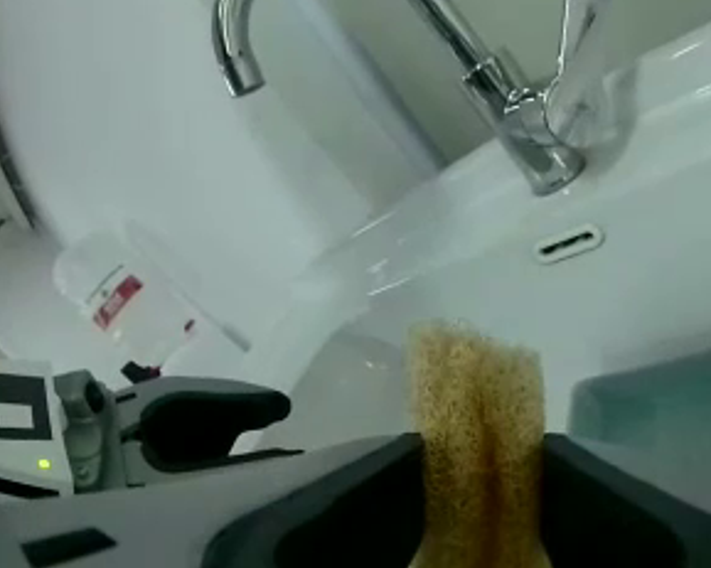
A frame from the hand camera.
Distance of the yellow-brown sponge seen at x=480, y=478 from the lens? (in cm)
9.3 cm

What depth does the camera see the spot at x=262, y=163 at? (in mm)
549 mm

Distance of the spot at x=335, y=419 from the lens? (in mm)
403 mm

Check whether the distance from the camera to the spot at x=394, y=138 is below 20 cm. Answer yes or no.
no

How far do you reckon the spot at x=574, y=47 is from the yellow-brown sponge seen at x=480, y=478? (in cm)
20.6 cm

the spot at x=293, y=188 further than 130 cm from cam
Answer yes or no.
no

